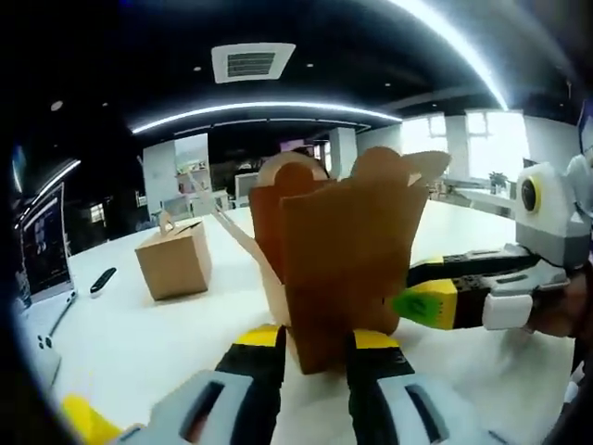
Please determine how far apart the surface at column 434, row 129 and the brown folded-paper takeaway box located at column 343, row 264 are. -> About 5.34 m apart.
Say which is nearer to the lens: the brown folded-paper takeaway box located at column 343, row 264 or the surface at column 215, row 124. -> The brown folded-paper takeaway box located at column 343, row 264 is closer to the camera.
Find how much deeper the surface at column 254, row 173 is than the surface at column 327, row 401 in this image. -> Around 2.28 m deeper.
